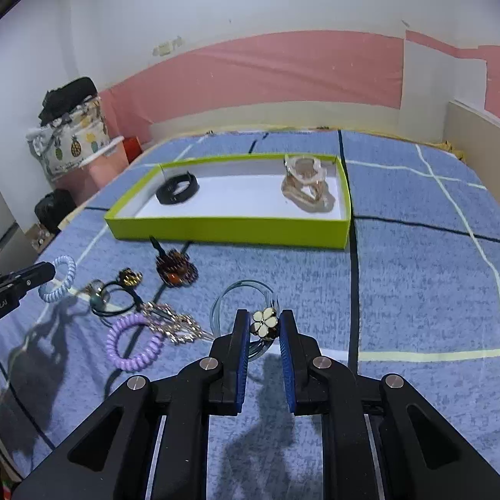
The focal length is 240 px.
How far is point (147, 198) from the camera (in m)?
0.320
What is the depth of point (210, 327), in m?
0.167
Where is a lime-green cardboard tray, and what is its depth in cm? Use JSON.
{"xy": [326, 233], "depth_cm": 20.0}
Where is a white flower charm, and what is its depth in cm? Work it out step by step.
Location: (264, 320)
Edges: (261, 338), (267, 307)
Size in pixels = √((267 - 261)² + (338 - 307)²) = 32 px
Actual size ≈ 1.6 cm
Distance from the camera = focal length · actual size / size in pixels = 240 · 1.6 / 32 = 12.0 cm
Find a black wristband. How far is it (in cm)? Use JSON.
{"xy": [166, 197], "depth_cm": 29.2}
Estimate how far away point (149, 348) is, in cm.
15.1
